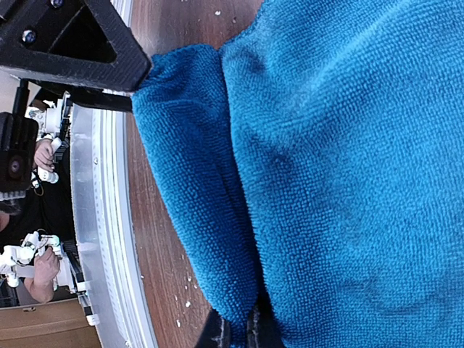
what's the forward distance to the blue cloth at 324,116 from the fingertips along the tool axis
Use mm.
6 millimetres

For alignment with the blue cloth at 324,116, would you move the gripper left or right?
right

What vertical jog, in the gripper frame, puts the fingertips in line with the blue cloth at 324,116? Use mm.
up 75 millimetres

